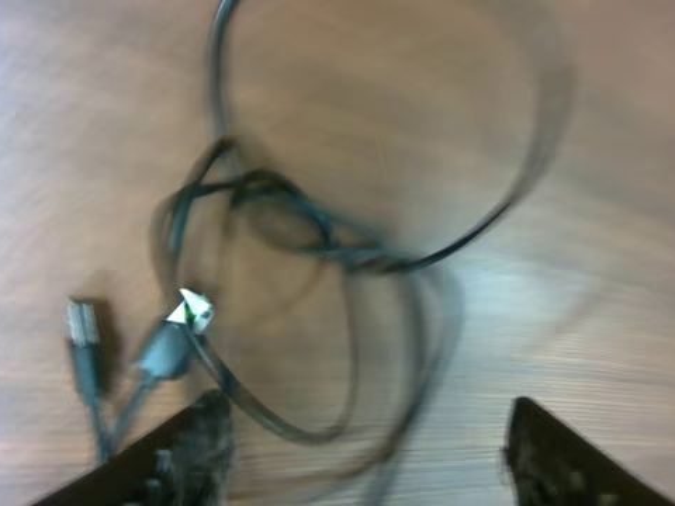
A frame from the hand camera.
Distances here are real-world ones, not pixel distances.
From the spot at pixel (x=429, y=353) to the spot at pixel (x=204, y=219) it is 118 millimeters.
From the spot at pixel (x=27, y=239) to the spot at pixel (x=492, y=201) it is 180 millimeters.
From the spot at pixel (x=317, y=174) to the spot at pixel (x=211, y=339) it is 73 millimeters.
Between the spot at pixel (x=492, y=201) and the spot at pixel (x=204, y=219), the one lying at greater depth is the spot at pixel (x=492, y=201).
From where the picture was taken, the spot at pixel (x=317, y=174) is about 175 millimeters away.
